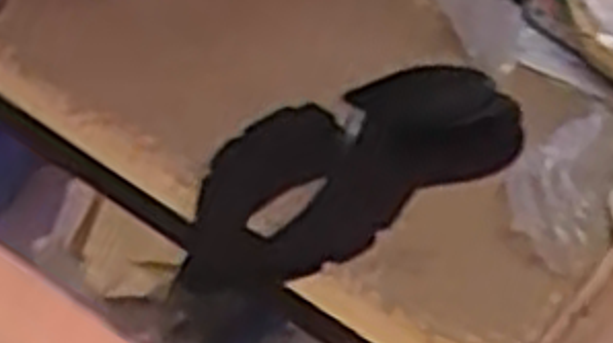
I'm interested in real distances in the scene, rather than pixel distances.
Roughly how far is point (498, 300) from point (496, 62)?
23.9cm

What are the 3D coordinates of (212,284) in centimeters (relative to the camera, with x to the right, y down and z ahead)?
(-6.0, 7.3, 88.3)

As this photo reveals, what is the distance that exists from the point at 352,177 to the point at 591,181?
6.54 inches

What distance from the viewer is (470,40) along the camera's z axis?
1038 millimetres

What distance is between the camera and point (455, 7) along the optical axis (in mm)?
1076

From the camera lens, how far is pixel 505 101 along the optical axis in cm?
99.3

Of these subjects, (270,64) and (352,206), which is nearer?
(352,206)

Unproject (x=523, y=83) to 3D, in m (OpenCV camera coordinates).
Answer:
(0.168, -0.069, 1.033)

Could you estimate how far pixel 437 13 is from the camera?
3.490 ft

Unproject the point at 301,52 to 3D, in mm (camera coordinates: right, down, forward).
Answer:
(-4, -94, 1063)

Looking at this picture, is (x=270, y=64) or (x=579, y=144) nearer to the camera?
(x=579, y=144)

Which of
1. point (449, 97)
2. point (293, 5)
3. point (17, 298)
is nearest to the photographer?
point (17, 298)

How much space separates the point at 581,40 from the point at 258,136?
0.262 metres

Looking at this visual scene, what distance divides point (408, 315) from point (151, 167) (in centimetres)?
20.7

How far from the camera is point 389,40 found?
105.8 centimetres

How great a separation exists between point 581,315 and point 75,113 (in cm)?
47.2

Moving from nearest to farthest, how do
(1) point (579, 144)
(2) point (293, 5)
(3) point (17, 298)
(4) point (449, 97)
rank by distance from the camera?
(3) point (17, 298), (1) point (579, 144), (4) point (449, 97), (2) point (293, 5)

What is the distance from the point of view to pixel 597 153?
945mm

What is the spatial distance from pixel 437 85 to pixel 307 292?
0.244m

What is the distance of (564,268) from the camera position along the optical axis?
0.883 meters

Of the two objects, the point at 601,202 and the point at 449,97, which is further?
the point at 449,97

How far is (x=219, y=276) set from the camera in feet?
2.888

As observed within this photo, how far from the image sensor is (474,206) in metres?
0.904
